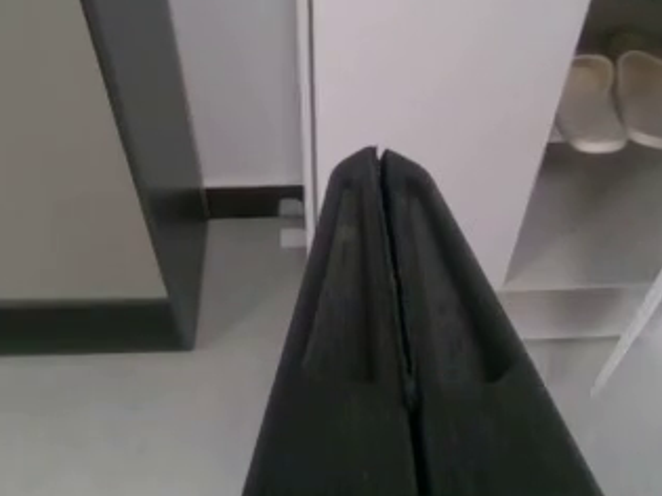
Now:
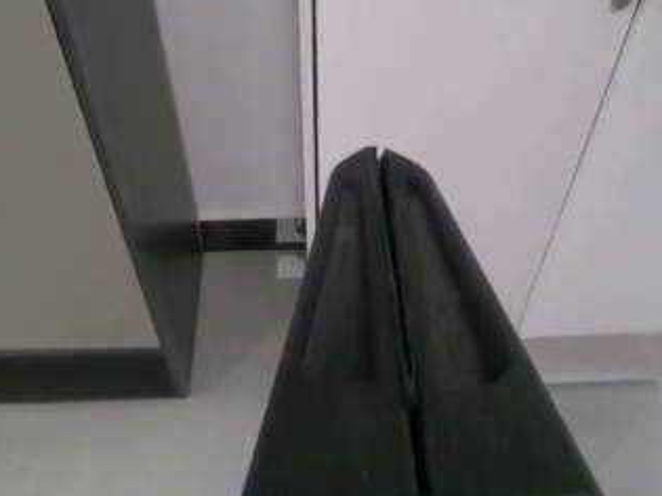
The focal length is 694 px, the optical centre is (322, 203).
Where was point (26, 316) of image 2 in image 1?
[42, 266]
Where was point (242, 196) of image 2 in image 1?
[246, 164]
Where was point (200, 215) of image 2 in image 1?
[205, 182]
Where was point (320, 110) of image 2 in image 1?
[315, 59]
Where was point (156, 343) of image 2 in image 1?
[164, 295]
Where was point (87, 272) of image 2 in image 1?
[99, 220]
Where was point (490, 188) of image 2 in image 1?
[475, 138]
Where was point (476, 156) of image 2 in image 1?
[460, 106]
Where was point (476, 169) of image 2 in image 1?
[460, 119]
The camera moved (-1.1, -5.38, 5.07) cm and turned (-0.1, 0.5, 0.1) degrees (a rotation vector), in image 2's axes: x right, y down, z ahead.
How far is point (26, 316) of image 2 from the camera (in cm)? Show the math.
Match in image 1: (42, 266)
Lens distortion: small
Corrected for the turn = (42, 266) rotated by (0.1, -0.5, -0.1) degrees = (35, 265)
Parallax in y = 265 − 316 = -51 px
Pixels from centre = 265 − 203 = 62 px
Depth = (focal length × move down − pixels from centre × move ahead) / parallax = (694 × (-5.38) − 62 × 5.07) / (-51) = (-3733.72 − 314.34) / (-51) = -4048.06 / (-51) = 79.4 cm
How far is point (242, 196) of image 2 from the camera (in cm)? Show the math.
Match in image 1: (246, 164)
Lens distortion: small
Corrected for the turn = (246, 164) rotated by (0.1, -0.5, -0.1) degrees = (240, 163)
Parallax in y = 163 − 196 = -33 px
Pixels from centre = 163 − 203 = -40 px
Depth = (focal length × move down − pixels from centre × move ahead) / parallax = (694 × (-5.38) − (-40) × 5.07) / (-33) = (-3733.72 − (-202.8)) / (-33) = -3530.92 / (-33) = 107.0 cm
